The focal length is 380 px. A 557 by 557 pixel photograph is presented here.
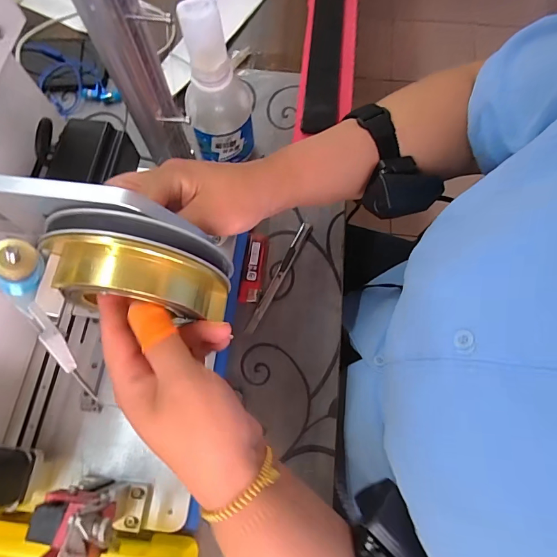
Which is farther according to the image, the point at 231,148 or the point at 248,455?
the point at 231,148

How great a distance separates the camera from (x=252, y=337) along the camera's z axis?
0.39 meters

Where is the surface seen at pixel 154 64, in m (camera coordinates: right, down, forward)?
(-0.092, -0.157, 0.279)

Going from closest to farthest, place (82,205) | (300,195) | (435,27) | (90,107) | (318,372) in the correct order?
1. (82,205)
2. (300,195)
3. (318,372)
4. (90,107)
5. (435,27)

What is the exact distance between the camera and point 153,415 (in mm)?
208

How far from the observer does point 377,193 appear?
12.52 inches

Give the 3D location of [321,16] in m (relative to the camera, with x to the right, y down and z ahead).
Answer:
(0.062, -0.383, 0.555)

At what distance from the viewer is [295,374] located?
0.38 meters

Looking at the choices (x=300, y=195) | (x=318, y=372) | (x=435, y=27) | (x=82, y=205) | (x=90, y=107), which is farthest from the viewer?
(x=435, y=27)

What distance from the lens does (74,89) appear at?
0.50 meters

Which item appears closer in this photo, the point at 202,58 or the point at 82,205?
the point at 82,205

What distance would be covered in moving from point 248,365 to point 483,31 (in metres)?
1.78

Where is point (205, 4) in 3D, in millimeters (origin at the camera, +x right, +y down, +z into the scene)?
(-58, -219, 303)

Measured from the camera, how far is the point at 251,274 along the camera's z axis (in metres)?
0.40

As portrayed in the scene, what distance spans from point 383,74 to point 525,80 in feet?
4.71

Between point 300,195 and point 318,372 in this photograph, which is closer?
point 300,195

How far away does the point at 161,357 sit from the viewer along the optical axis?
8.63 inches

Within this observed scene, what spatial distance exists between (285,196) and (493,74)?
0.20m

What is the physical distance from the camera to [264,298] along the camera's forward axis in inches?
15.84

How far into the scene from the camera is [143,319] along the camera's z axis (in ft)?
0.75

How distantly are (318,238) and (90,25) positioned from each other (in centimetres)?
27.8

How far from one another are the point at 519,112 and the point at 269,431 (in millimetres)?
342

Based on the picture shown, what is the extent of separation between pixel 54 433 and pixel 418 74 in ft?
5.74
